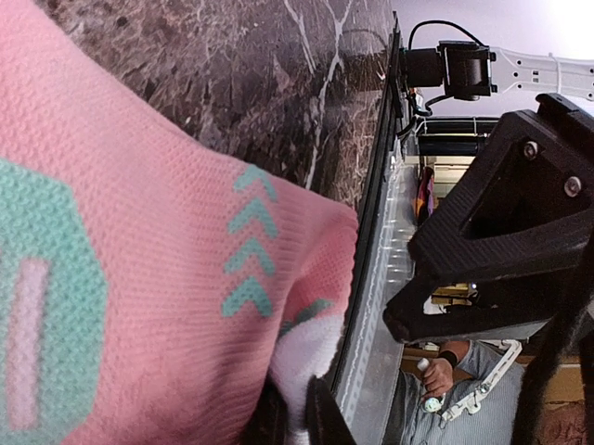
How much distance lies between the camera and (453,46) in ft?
1.200

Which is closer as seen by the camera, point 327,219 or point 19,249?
point 19,249

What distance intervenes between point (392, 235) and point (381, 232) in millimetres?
72

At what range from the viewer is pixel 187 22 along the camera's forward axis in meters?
0.070

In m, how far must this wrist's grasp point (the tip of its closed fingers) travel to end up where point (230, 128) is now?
0.083

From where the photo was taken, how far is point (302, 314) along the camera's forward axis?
9.5 cm

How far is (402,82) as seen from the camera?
40.1cm

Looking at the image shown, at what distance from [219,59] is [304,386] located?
9.6 cm

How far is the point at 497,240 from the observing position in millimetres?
78

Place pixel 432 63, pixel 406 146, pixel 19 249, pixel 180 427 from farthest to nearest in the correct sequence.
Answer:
pixel 406 146
pixel 432 63
pixel 180 427
pixel 19 249

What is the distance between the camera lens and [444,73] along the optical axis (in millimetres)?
395

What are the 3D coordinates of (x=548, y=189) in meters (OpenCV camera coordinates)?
(0.094, -0.012, 0.089)

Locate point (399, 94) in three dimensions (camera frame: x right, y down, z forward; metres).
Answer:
(0.148, -0.174, 0.387)

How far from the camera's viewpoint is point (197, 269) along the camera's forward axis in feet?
0.205

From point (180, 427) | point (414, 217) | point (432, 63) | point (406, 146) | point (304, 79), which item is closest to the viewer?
point (180, 427)

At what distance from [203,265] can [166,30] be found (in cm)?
5.8

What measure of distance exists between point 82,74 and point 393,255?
1.204 ft

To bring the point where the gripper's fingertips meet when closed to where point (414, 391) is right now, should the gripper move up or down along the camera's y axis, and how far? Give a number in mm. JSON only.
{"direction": "down", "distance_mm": 452}

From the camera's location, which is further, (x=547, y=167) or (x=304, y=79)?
(x=304, y=79)

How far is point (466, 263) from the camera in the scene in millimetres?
78

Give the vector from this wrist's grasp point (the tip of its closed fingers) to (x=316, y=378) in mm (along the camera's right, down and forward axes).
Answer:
(5, -8, -8)

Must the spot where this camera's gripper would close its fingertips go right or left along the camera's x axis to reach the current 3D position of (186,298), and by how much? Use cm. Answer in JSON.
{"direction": "left", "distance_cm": 2.2}

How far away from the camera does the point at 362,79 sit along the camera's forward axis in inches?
9.39

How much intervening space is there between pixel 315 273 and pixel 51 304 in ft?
0.261

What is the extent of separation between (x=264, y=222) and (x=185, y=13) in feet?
0.200

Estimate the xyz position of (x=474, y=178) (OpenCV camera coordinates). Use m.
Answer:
(0.062, -0.015, 0.093)

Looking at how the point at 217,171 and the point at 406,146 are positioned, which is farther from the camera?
the point at 406,146
